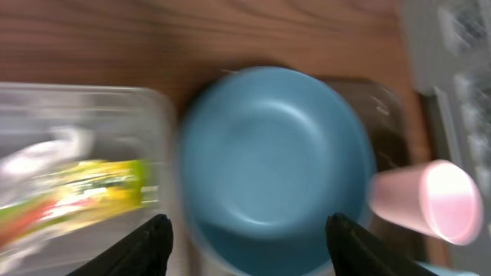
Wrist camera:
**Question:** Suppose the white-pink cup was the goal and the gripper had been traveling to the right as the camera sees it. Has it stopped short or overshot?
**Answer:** stopped short

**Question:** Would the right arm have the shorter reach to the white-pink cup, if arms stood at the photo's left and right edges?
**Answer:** yes

